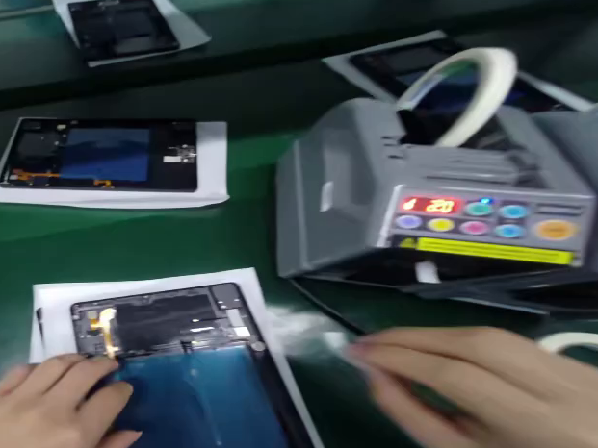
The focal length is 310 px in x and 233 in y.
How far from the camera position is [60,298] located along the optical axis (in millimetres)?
217

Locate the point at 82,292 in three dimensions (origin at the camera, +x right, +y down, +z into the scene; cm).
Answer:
(-16.8, 7.4, 22.8)

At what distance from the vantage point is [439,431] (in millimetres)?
188

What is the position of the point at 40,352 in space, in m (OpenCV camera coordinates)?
(-0.184, 0.136, 0.183)

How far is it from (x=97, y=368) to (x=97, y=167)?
12.34 inches

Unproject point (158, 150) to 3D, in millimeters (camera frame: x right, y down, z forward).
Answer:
(-155, -129, 395)

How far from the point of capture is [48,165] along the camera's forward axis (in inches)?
12.55

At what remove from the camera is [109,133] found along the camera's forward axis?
38.8 centimetres

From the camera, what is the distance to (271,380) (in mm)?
258

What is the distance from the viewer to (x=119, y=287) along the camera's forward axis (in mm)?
248

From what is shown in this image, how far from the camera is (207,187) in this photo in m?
0.378

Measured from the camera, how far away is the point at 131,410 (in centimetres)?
19.4

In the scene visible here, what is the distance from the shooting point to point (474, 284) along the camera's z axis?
334mm

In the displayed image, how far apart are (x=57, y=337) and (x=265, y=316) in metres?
0.186
